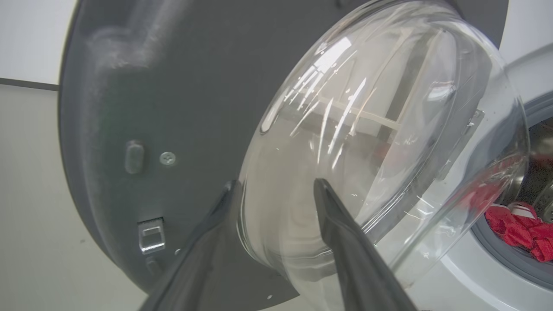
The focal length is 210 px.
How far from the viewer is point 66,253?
453 millimetres

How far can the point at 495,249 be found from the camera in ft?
1.128

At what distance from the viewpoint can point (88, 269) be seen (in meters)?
0.447

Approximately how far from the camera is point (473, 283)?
14.26 inches

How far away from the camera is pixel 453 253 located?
1.242ft

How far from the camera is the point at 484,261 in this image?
348 millimetres

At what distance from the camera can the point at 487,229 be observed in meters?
0.356

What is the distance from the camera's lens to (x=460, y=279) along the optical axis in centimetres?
37.5
